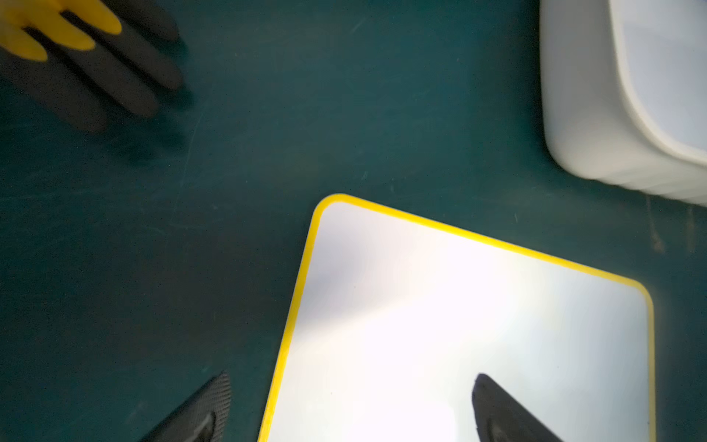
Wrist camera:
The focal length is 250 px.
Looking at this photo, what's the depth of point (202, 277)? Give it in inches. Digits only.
6
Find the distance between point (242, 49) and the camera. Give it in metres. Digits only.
0.19
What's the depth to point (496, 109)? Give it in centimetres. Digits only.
21
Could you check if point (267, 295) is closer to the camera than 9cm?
no
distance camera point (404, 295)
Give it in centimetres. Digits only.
18
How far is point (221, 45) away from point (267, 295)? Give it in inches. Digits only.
7
